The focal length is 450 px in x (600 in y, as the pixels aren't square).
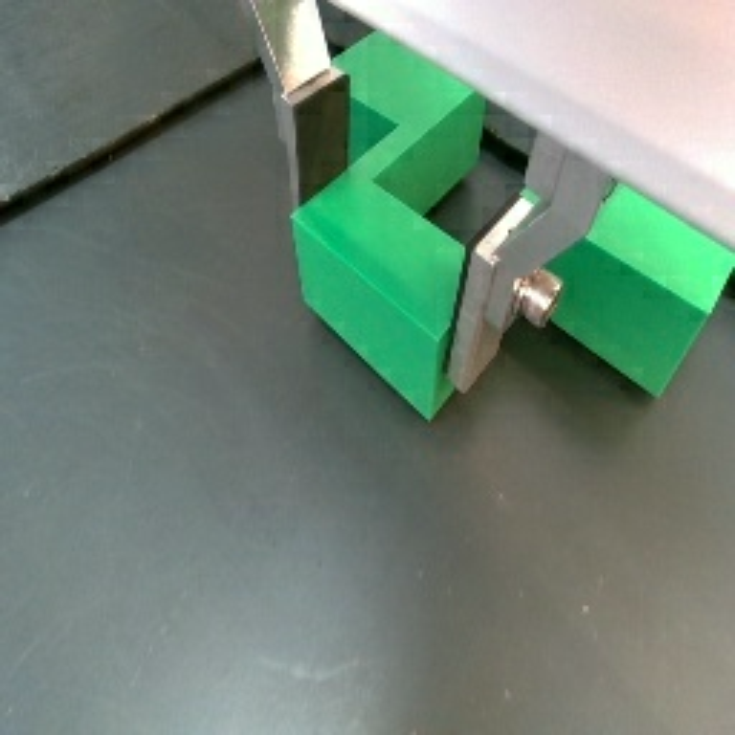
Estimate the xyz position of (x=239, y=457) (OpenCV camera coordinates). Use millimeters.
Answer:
(-39, 21, 146)

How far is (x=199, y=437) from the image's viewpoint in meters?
0.151

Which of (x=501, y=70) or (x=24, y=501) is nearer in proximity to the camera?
(x=501, y=70)

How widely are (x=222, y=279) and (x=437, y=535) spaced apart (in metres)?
0.117

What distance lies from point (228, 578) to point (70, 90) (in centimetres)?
20.5

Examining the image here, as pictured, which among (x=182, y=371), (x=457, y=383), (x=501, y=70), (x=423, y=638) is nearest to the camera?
(x=501, y=70)

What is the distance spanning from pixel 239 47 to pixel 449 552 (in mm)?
245

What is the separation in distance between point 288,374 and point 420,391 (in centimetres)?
4.8

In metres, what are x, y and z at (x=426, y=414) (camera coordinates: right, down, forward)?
(0.021, 0.011, 0.143)

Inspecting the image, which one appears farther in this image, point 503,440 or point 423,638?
point 503,440

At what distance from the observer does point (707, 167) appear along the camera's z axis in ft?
0.189

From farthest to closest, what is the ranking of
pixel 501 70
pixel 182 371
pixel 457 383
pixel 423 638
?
1. pixel 182 371
2. pixel 457 383
3. pixel 423 638
4. pixel 501 70

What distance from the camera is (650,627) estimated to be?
0.382ft

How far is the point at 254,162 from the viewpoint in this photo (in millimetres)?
228

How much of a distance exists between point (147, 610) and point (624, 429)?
0.495 feet

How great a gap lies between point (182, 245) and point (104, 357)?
51 millimetres

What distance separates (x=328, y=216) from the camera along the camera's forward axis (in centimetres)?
15.9

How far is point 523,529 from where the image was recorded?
5.15 inches

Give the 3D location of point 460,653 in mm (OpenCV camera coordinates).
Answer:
(26, 55, 116)

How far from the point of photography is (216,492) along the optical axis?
14.1cm

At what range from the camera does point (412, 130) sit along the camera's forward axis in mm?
185

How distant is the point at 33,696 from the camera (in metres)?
0.115

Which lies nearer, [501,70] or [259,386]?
[501,70]
